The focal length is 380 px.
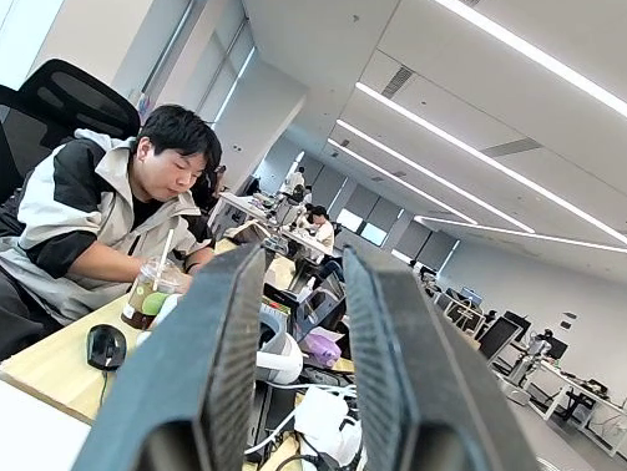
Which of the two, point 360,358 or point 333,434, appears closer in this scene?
point 360,358

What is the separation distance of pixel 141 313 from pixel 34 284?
0.319m

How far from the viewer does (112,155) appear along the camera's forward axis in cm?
99.0

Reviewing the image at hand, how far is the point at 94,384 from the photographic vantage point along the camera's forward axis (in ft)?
1.848

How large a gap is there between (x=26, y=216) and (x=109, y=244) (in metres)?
0.187

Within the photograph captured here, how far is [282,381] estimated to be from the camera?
2.493ft

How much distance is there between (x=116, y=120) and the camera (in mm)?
1184

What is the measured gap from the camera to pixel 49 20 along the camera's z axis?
1.210 m

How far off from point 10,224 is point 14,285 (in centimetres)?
18.9

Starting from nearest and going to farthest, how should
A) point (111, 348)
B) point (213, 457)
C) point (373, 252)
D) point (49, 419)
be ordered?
point (213, 457) → point (373, 252) → point (49, 419) → point (111, 348)

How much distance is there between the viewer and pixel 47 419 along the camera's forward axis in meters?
0.457

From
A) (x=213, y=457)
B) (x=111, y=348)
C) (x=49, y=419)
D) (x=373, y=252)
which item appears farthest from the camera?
(x=111, y=348)

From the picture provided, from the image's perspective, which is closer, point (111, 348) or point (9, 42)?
point (111, 348)

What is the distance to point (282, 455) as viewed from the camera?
623 millimetres

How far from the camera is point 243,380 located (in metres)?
0.071

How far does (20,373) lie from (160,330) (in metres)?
0.609

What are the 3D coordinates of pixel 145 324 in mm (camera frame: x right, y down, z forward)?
(-355, 188, 785)

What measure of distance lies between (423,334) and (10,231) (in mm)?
1162

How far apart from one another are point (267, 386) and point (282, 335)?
0.103 m

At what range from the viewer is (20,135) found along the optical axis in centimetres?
103.3

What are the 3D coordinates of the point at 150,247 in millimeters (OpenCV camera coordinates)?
(-469, 34, 1073)

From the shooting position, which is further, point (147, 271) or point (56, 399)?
point (147, 271)

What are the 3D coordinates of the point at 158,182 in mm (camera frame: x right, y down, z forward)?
(-411, -141, 999)
